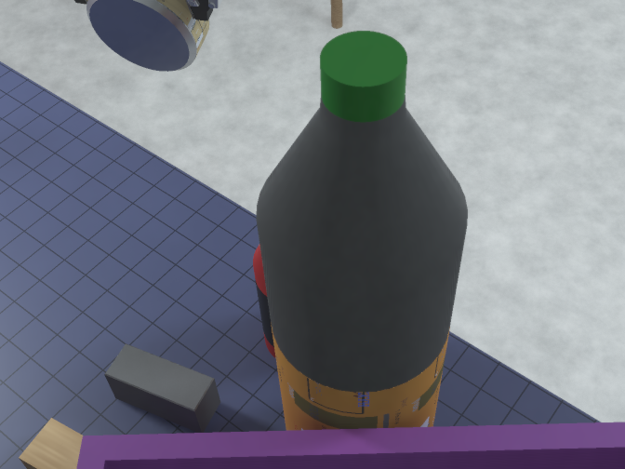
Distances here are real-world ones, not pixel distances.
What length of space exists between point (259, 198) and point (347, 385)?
0.095 m

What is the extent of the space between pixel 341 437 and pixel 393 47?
0.200 metres

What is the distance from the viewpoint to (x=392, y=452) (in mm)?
389

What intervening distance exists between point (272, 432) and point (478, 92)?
1.541 metres

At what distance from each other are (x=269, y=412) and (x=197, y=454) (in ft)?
0.482

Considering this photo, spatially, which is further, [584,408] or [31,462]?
[584,408]

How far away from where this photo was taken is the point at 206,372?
558 millimetres

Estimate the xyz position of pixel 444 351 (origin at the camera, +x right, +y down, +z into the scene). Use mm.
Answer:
(64, 56, 392)

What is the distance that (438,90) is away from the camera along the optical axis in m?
1.838

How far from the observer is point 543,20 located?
1.987 meters

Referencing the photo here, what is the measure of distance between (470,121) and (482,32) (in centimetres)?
31.9

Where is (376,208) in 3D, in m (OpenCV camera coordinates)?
(0.023, -0.009, 0.297)

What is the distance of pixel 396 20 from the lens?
200.5 cm

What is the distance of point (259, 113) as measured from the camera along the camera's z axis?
1813mm

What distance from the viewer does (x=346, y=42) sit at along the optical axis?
0.930 ft

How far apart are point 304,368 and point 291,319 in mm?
36

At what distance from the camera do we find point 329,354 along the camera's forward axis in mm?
350

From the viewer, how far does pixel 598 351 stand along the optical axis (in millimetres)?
1398

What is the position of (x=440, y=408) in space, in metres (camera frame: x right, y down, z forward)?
(0.084, 0.115, 0.533)
